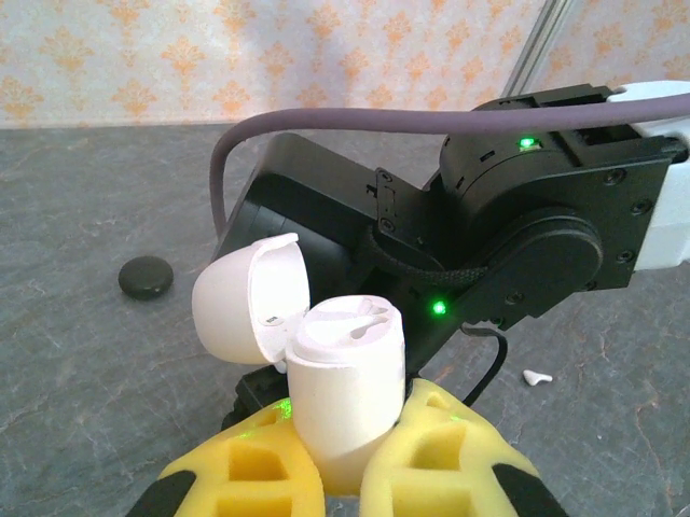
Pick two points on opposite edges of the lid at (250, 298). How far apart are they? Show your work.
Actual span ≈ 2.1 cm
Edge pixels: (239, 249), (265, 365)
Span in pixels = sqrt((265 - 239)^2 + (365 - 249)^2) = 119 px
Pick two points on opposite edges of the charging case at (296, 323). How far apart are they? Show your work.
Actual span ≈ 4.1 cm
Edge pixels: (236, 251), (388, 432)
Span in pixels = sqrt((388 - 236)^2 + (432 - 251)^2) = 236 px
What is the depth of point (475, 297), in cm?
16.0
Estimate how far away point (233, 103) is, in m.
0.686
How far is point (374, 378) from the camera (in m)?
0.068
